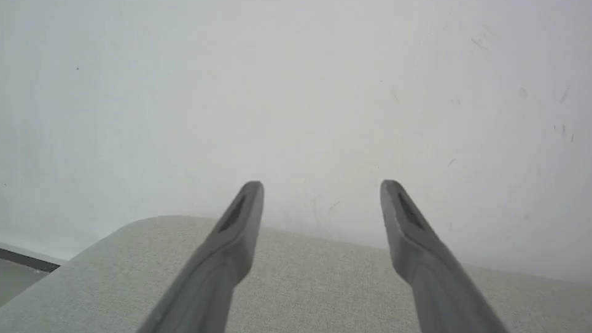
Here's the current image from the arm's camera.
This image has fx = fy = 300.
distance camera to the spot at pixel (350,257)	427 mm
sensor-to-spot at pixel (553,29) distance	390 mm
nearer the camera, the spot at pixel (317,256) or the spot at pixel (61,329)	The spot at pixel (61,329)
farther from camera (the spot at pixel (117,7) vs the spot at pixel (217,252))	The spot at pixel (117,7)
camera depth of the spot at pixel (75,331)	314 mm
